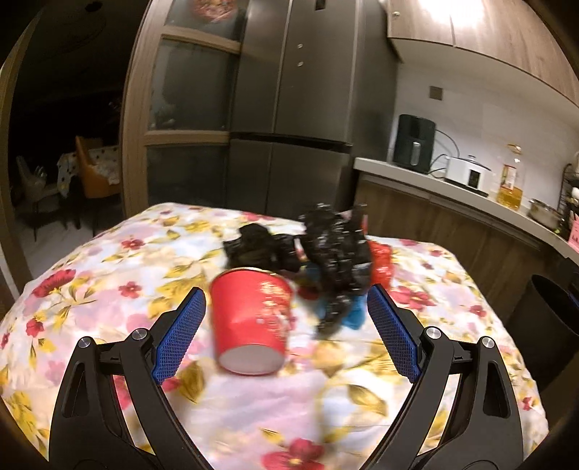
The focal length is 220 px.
[request] I want to know how far the flowered tabletop at <109, 260> is from the red paper cup at <250, 318>. (in centimeters) No need to be exact.
[reply] approximately 24 cm
[request] Which one is more distant from the lens: the flowered tabletop at <109, 260> or the red paper cup at <250, 318>?
[reply] the flowered tabletop
[request] I want to know how far the point at <414, 231> is from the camera. (in centimeters) No need to be exact.
[reply] approximately 79 cm
[request] I want the one farther from the camera, the point at <165, 175> or the point at <292, 69>.
[reply] the point at <165, 175>
[request] Is the camera more than 40 cm away from the point at <447, 328>?
[reply] no
[request] I'm trying to figure out how much farther back the point at <259, 193> is than the point at <391, 340>. Any idea? (in centimeters) No need to be exact.
[reply] approximately 102 cm
[request] depth from camera for the point at <152, 91>
(in centimeters) No need to be exact.
[reply] approximately 77 cm
[request] How far off is the point at <447, 328> from the point at <414, 231>? (in centimeters) No need to be exact.
[reply] approximately 67 cm
